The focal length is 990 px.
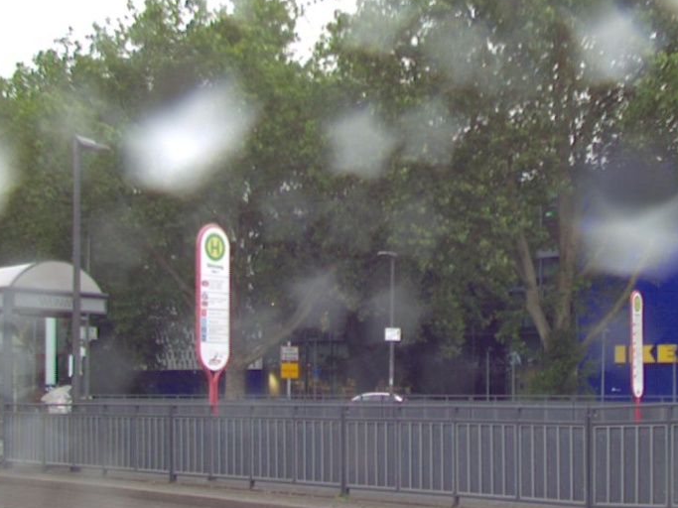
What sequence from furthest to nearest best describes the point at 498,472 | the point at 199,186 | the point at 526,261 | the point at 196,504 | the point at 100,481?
the point at 199,186 → the point at 526,261 → the point at 100,481 → the point at 196,504 → the point at 498,472

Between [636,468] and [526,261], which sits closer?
[636,468]

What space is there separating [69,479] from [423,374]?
4699cm

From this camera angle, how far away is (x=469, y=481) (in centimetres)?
919

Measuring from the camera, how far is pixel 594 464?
8.38 metres

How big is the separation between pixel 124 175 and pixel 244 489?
3222 cm

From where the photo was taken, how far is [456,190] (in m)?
32.0

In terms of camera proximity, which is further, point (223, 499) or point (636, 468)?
point (223, 499)

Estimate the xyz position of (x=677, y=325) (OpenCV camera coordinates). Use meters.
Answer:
(20.16, 4.19, 58.56)

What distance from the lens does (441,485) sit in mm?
9413

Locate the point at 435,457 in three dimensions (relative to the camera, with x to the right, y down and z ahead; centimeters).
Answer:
(94, 193, 948)

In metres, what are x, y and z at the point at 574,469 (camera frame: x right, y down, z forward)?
(2.05, 1.83, 8.44)

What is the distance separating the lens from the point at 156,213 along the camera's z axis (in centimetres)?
4182

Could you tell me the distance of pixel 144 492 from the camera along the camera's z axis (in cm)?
1146

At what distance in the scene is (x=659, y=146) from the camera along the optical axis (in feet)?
91.8

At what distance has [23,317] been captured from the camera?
17.8 metres

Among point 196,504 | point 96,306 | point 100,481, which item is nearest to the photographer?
point 196,504

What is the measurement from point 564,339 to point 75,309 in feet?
75.7

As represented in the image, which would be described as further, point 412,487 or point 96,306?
point 96,306

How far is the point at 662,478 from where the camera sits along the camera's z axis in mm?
7921

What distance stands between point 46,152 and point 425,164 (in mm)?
15730

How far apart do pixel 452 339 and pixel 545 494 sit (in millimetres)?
41172

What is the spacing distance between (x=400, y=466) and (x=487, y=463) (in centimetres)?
101
